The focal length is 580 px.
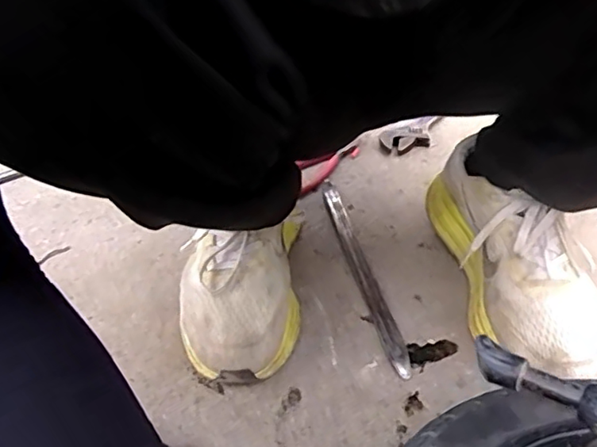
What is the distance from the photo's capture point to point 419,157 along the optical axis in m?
0.75

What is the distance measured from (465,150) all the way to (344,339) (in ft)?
0.71

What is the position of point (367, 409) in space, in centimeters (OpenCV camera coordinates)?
(5.6, 14.9, 46.1)

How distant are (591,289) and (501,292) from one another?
83 millimetres

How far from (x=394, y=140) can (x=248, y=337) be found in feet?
1.31

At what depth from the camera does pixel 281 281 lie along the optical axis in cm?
51.1

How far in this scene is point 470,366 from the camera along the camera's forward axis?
0.49 m

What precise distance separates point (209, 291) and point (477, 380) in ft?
0.78

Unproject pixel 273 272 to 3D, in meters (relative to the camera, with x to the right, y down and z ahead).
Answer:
(-0.022, 0.043, 0.509)

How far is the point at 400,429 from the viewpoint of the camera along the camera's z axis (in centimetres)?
44.5

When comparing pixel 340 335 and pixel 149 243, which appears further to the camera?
pixel 149 243

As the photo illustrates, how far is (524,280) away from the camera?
0.47 m

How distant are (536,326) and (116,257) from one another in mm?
423

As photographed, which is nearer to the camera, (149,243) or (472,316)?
(472,316)

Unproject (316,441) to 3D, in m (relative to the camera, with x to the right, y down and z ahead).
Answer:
(0.014, 0.168, 0.442)

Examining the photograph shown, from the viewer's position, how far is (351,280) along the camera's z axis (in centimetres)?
58.3

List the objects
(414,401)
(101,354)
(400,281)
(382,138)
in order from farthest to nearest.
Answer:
1. (382,138)
2. (400,281)
3. (414,401)
4. (101,354)

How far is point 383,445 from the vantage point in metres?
0.44

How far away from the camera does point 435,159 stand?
74.6 cm

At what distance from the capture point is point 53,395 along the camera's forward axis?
0.828ft

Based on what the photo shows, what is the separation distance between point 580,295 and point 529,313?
0.06 metres

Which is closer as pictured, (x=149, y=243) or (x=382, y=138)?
(x=149, y=243)

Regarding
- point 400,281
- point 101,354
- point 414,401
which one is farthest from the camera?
point 400,281
